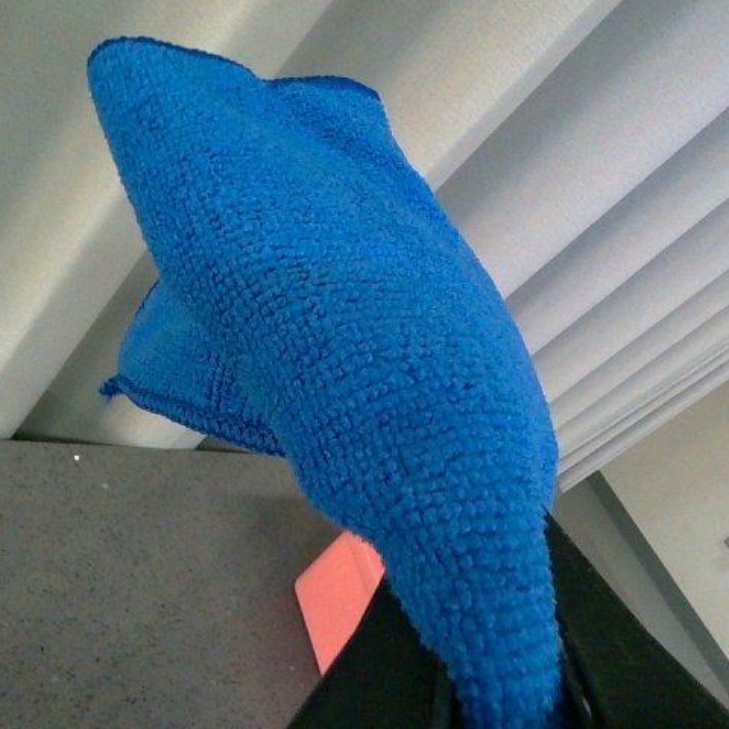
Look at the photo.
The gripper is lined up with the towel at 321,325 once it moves 21 millimeters to the left and 34 millimeters up.
